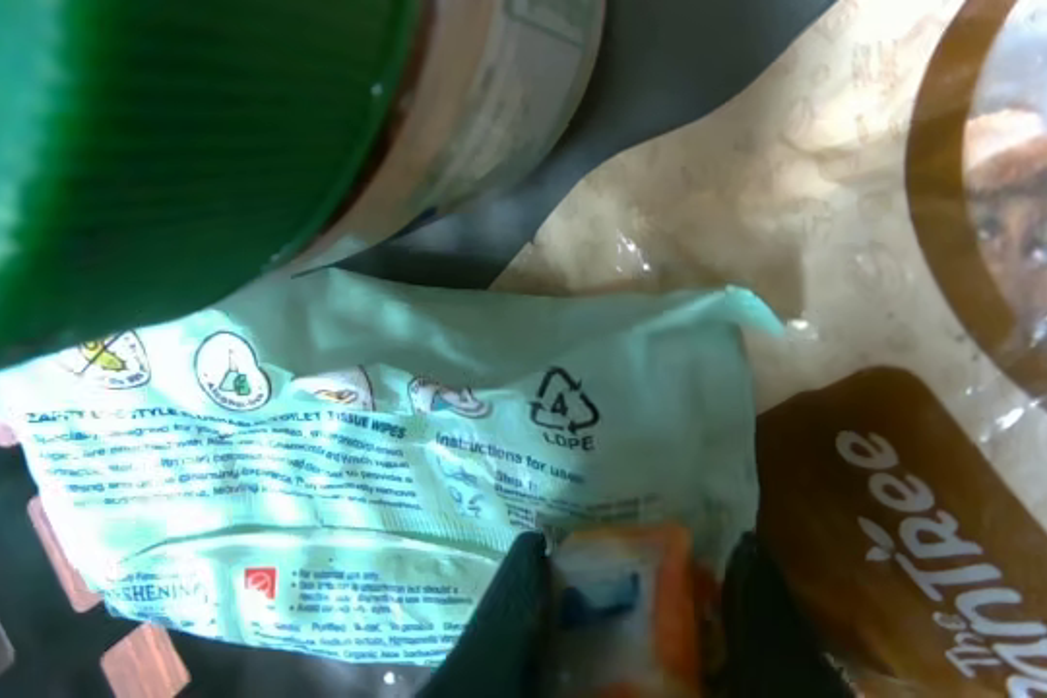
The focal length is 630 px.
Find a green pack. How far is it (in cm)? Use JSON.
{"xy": [369, 466], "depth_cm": 9.5}
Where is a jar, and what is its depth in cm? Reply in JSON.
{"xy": [466, 97], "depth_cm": 5.8}
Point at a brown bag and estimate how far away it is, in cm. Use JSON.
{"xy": [912, 524], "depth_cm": 8.2}
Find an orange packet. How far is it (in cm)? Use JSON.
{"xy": [631, 605], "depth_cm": 7.0}
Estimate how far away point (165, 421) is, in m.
0.094
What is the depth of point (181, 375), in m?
0.091
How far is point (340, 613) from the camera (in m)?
0.101
